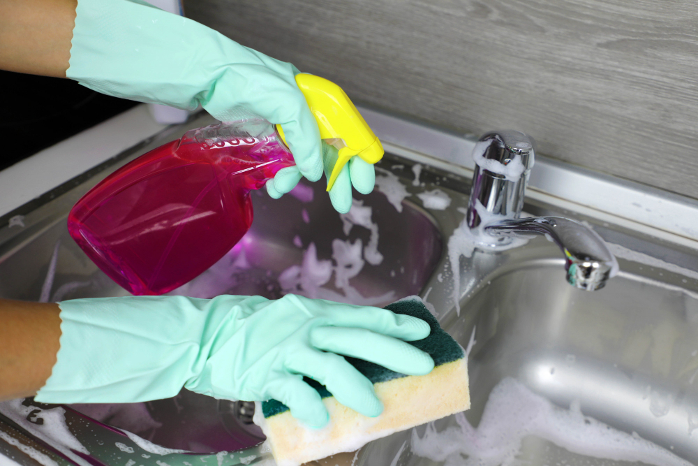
### What's the depth to the faucet spout? Report lengths in centimeters. Use a full sentence.
In camera coordinates, the faucet spout has a depth of 51.3 cm.

### Width of the glove cuff located at (132, 346) please. Report lengths in centimeters. Use a full sentence.
The real-world width of the glove cuff located at (132, 346) is close to 7.6 cm.

### Width of the faucet spout please. Report lengths in centimeters. Use a full sentence.
The physical width of the faucet spout comes out to 4.2 cm.

### The plastic container located at (199, 192): how wide? Report lengths in centimeters. Use a full sentence.
The plastic container located at (199, 192) measures 10.6 cm across.

### how long is the thing, the yellow spray nozzle
Report lengths in centimeters. Use a full sentence.
In the real world, the longest dimension of the yellow spray nozzle is about 8.7 cm.

